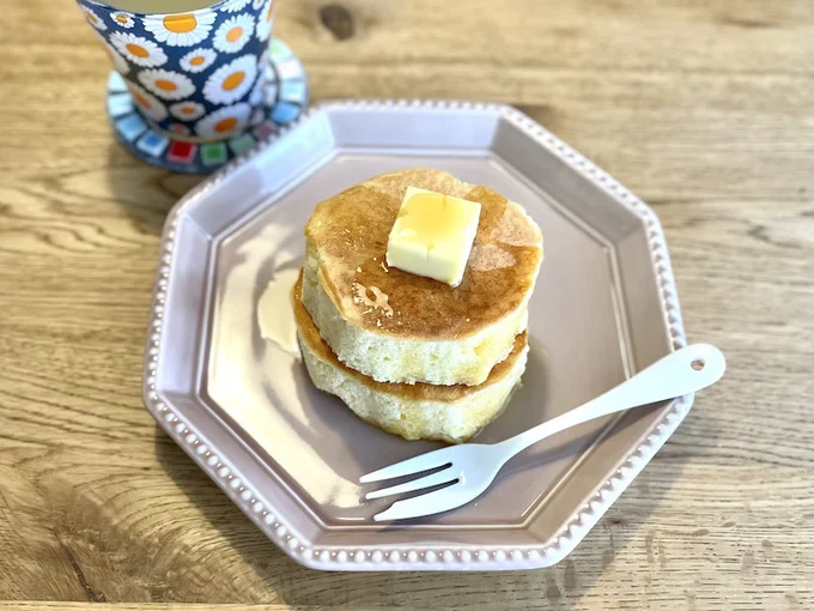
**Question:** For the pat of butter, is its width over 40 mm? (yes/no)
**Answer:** No.

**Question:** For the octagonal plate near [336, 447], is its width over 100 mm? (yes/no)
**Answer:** Yes.

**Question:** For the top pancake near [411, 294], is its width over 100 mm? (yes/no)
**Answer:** No.

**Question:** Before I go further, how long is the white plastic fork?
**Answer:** 139 mm.

